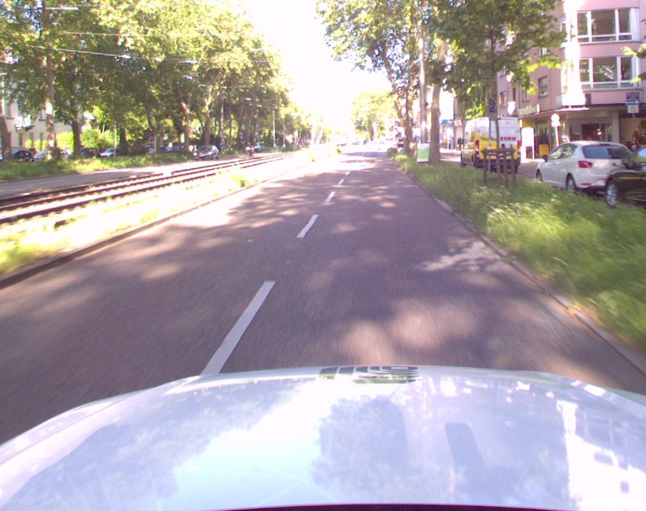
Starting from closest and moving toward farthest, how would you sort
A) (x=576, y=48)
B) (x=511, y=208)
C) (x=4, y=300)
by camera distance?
(x=4, y=300), (x=511, y=208), (x=576, y=48)

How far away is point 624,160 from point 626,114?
88.0 ft

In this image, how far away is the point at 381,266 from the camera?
726 centimetres

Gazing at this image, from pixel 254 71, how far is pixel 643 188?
59112 millimetres

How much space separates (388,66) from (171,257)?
121ft

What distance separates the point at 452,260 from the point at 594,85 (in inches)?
1251

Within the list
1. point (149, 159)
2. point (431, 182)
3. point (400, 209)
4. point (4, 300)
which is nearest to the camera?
point (4, 300)

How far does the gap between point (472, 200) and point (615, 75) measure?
30.1m

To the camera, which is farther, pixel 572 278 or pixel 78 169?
pixel 78 169

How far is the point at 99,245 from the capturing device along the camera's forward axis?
9080 millimetres

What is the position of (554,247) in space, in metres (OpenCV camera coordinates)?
(2.66, -0.09, 6.83)

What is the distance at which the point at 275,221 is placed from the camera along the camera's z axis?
11.5 m

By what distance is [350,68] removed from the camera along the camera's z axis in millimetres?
47740

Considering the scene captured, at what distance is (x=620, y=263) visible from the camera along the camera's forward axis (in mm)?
5684

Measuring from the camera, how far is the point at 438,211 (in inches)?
499

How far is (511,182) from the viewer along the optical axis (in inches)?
569

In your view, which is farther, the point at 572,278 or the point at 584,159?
the point at 584,159

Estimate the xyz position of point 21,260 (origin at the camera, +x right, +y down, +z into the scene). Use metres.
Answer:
(-3.55, 0.00, 7.55)

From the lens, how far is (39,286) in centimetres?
680

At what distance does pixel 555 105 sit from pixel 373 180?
22224 millimetres

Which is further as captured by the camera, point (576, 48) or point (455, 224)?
point (576, 48)

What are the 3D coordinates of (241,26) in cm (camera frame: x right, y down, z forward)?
(-861, -2386, 6160)

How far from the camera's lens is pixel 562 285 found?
584 centimetres
